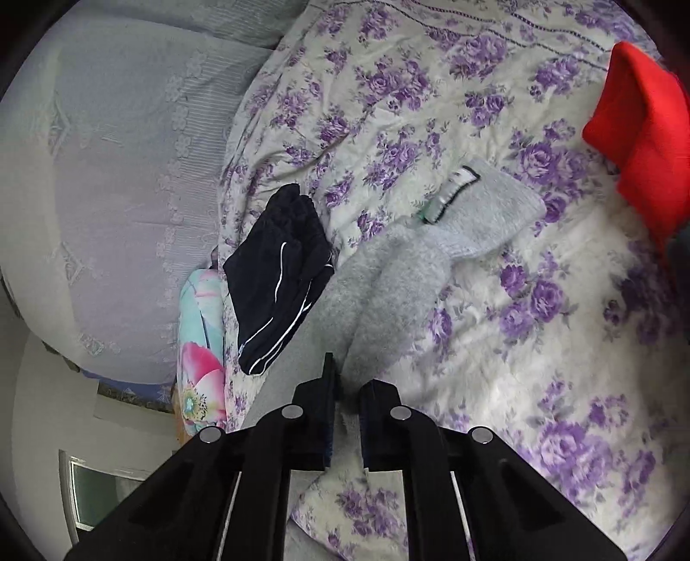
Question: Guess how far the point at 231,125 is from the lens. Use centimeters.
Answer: About 37.8 cm.

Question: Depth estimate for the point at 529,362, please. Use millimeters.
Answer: About 111 mm.

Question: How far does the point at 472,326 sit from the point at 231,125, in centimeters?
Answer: About 49.1 cm.

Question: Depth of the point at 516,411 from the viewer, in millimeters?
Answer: About 109 mm.

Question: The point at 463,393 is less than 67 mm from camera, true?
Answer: No.

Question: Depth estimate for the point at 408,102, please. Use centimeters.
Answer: About 22.0 cm.

